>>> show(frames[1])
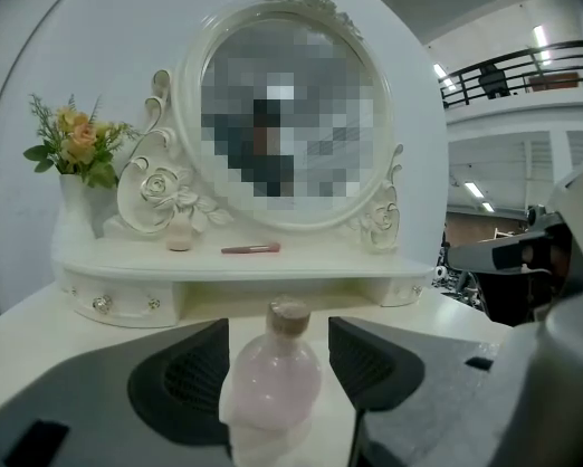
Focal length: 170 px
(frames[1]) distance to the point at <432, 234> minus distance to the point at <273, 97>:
24 centimeters
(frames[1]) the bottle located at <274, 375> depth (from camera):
10 centimeters
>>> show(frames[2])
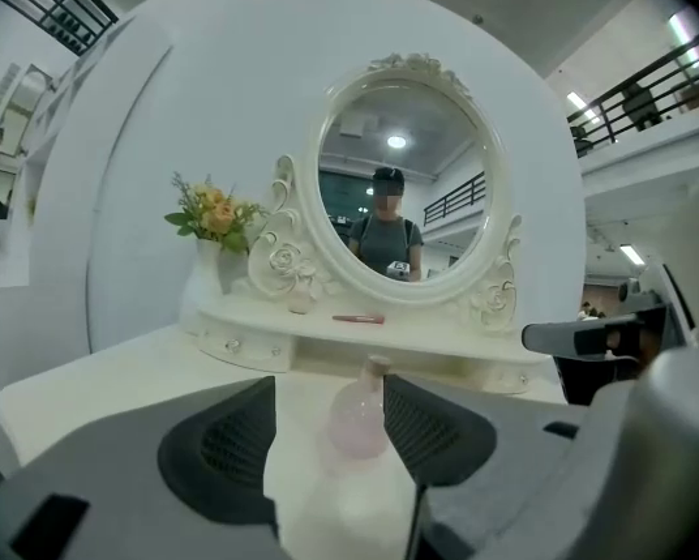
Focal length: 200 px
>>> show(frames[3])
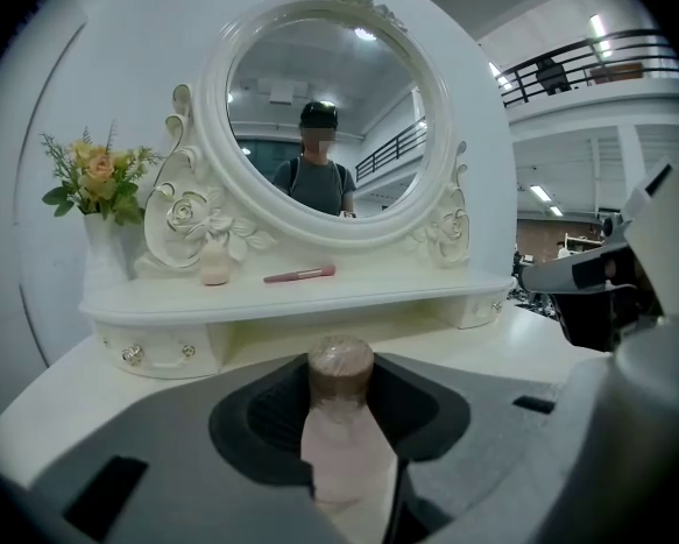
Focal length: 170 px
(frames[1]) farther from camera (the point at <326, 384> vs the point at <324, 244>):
the point at <324, 244>
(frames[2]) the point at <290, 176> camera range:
38 centimeters
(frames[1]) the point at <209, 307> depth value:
24 centimeters
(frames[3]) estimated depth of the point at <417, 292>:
22 centimeters
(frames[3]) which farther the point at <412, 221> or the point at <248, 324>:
the point at <412, 221>
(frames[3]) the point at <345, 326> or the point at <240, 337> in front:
the point at <240, 337>
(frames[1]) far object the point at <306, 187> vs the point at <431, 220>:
the point at <431, 220>
